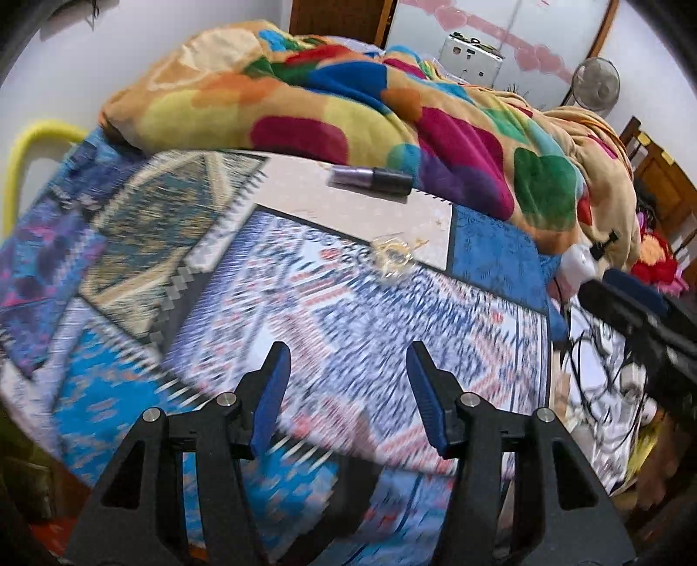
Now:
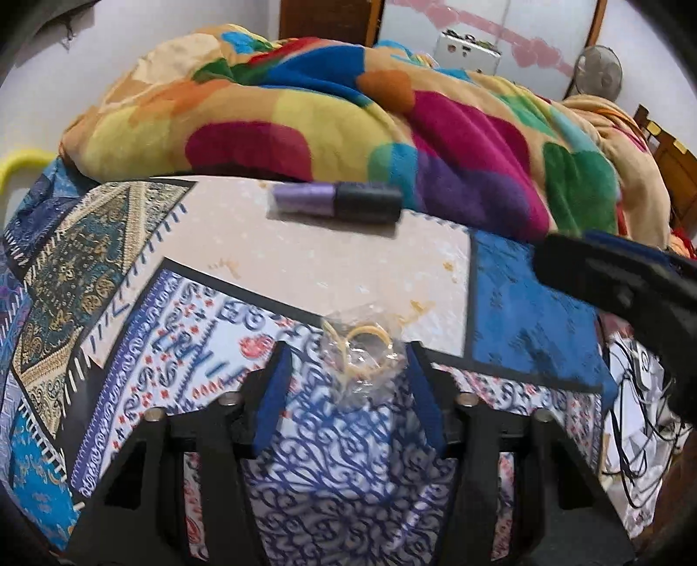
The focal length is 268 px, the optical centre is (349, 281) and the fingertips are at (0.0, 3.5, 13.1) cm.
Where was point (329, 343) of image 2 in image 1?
[372, 254]
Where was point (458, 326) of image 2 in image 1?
[443, 254]
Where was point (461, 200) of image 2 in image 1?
[449, 185]
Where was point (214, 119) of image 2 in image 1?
[279, 113]
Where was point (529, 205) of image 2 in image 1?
[499, 193]
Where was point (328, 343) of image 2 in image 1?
[372, 254]
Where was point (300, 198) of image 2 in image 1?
[351, 175]
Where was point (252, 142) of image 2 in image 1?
[307, 133]
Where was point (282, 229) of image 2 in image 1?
[339, 192]
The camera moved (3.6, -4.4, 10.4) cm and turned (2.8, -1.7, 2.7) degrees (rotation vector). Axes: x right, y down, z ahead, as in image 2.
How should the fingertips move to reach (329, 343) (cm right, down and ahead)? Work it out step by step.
Same point in image 1: (372, 254)
Lens distortion: small
With the camera's turn undone = (372, 254) rotated by (-2.8, 1.7, -2.7) degrees = (379, 266)
Disparity in y = 266 - 343 = -77 px
Pixels from centre = 266 - 281 = -15 px
Depth = (focal length * move down - pixels from centre * move ahead) / disparity = (268 * (-4.4) - (-15) * 10.4) / (-77) = (-1179.2 - (-156)) / (-77) = -1023.2 / (-77) = 13.3 cm
Right of the camera = (x - centre x) * depth / focal length = (329 - 349) * 13.3 / 268 = -1.0 cm
Down from the camera = (y - centre y) * depth / focal length = (343 - 281) * 13.3 / 268 = 3.1 cm
Offset = (right, down, depth) - fingertips = (-1.0, 3.1, 13.3) - (0.0, 3.5, 13.1) = (-1.0, -0.4, 0.2) cm
Between the fingers? yes
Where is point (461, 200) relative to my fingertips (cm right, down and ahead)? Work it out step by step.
Same point in image 1: (449, 185)
Lens distortion: small
With the camera's turn undone = (449, 185) rotated by (-2.8, 1.7, -2.7) degrees = (452, 194)
Disparity in x = 452 - 461 = -9 px, too small to triangulate
Depth by eye ≈ 22.3 cm
Right of the camera ≈ 10.3 cm
Down from the camera ≈ -7.5 cm
Offset = (right, down, depth) - fingertips = (10.3, -7.5, 22.3) - (0.0, 3.5, 13.1) = (10.3, -11.0, 9.2) cm
Between the fingers? no
